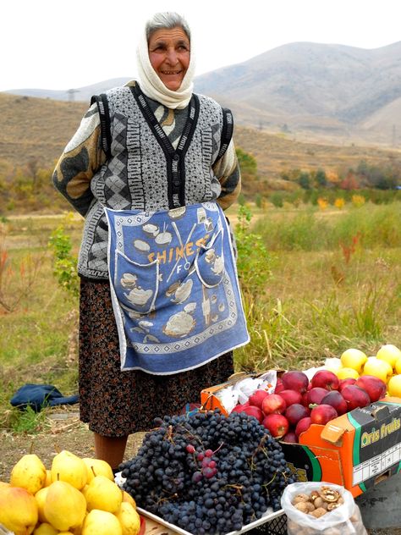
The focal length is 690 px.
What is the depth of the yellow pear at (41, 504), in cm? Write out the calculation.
Endpoints: (43, 487), (41, 522)
Physical size ≈ 9.4 cm
Apparent size = √((43 - 41)² + (522 - 487)²) = 35 px
Depth = focal length × physical size / apparent size = 690 × 9.4 / 35 = 185.3 cm
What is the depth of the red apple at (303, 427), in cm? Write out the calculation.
Endpoints: (294, 432), (311, 419)
Physical size ≈ 7.1 cm
Apparent size = √((311 - 294)² + (432 - 419)²) = 21 px
Depth = focal length × physical size / apparent size = 690 × 7.1 / 21 = 233.3 cm
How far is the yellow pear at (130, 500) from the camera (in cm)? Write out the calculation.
Endpoints: (124, 491), (135, 508)
Physical size ≈ 6.1 cm
Apparent size = √((135 - 124)² + (508 - 491)²) = 20 px
Depth = focal length × physical size / apparent size = 690 × 6.1 / 20 = 210.4 cm
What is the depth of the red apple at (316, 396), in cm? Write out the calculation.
Endpoints: (306, 393), (327, 393)
Physical size ≈ 7.5 cm
Apparent size = 327 - 306 = 21 px
Depth = focal length × physical size / apparent size = 690 × 7.5 / 21 = 246.4 cm
